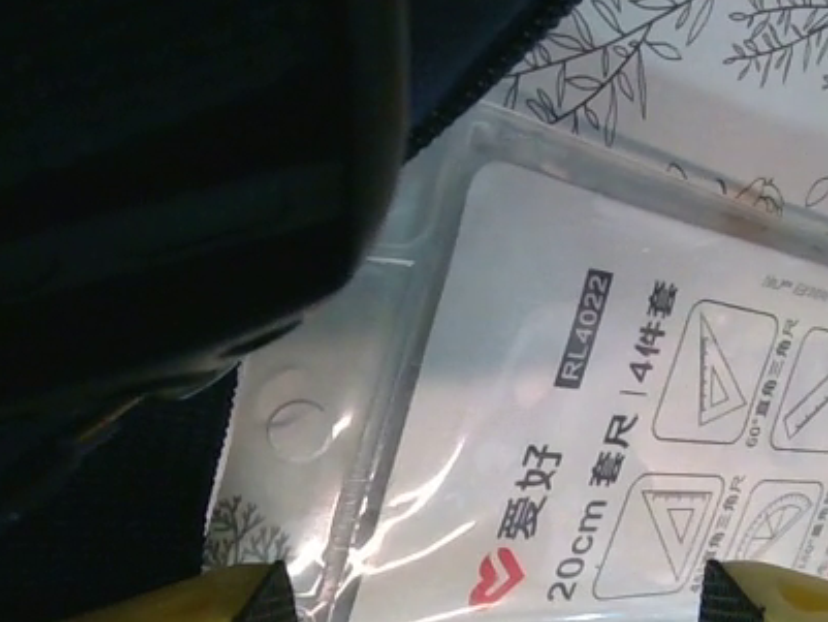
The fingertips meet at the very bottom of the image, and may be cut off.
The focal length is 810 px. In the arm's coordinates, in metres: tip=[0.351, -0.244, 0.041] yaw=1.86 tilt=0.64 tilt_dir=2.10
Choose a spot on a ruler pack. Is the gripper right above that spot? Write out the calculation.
Ruler pack: pixel (705, 408)
Where the gripper would land: (406, 518)
Gap right in the image ≈ 0.056 m
Gap up in the image ≈ 0.002 m
Image right, in the arm's axes = (cos(yaw), sin(yaw)) = (cos(1.86), sin(1.86)) = (-0.285, 0.958)
Image up, in the arm's axes = (-sin(yaw), cos(yaw)) = (-0.958, -0.285)
Move = gap right × image right + gap up × image up = 0.056 × (-0.285, 0.958) + 0.002 × (-0.958, -0.285) = (-0.018, 0.053) m
Target = tip + move = (0.351, -0.244) + (-0.018, 0.053) = (0.333, -0.191) m
Distance to move = √((-0.018)² + 0.053²) = 0.056 m
Lined up (within 0.02 m)? 0.056 ≥ 0.02, so no
